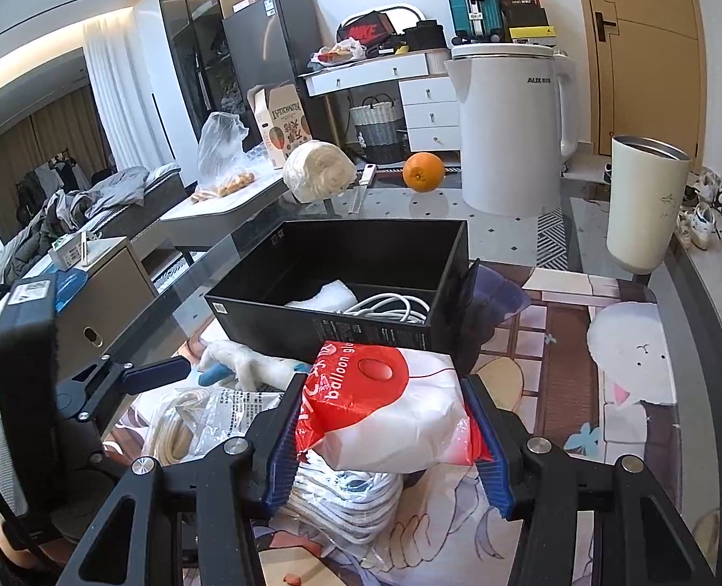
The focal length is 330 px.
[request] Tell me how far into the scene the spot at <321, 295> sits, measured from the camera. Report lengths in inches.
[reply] 11.2 in
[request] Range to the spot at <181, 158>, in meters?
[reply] 2.811 m
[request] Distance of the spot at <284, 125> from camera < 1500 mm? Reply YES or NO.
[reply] YES
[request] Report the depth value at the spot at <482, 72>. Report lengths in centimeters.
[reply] 29.3 cm
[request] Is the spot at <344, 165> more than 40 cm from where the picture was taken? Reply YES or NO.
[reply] YES
